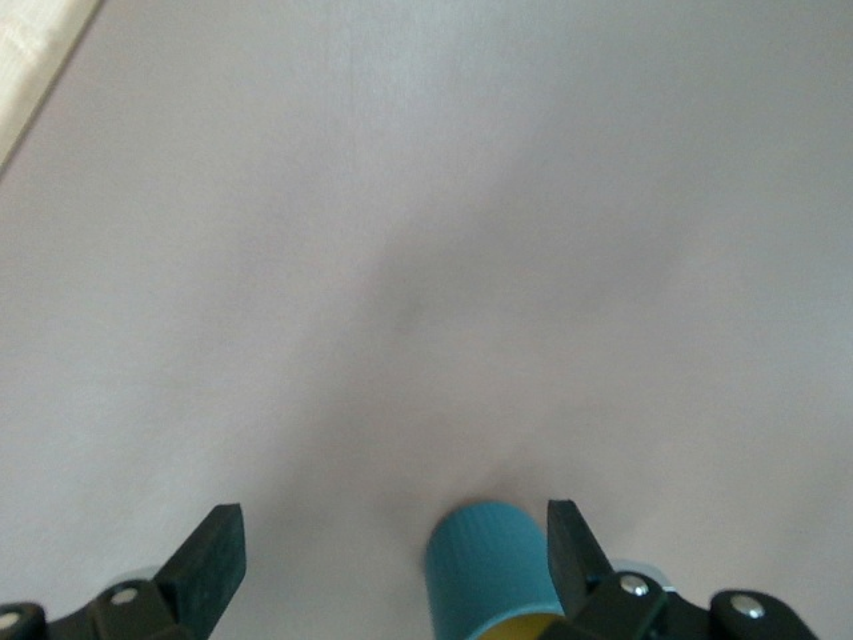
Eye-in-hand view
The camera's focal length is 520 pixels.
how much sideways and how much vertical for the gripper to target the cup at pixel (487, 572)
Measure in mm.

38 mm to the right / 63 mm down

Still short of the cup at pixel (487, 572) after the jaws advance 150 mm straight ahead?

nope

